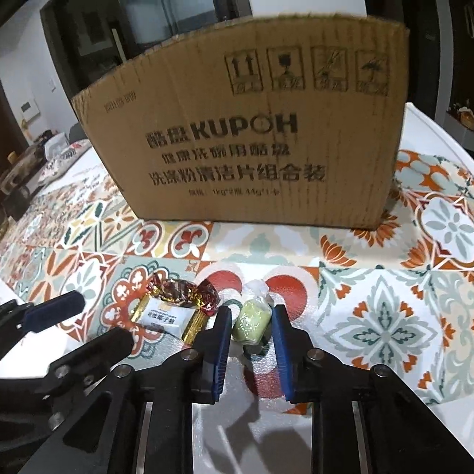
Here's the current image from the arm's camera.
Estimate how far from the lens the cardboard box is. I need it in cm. 11 cm
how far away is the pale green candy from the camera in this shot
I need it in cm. 12 cm
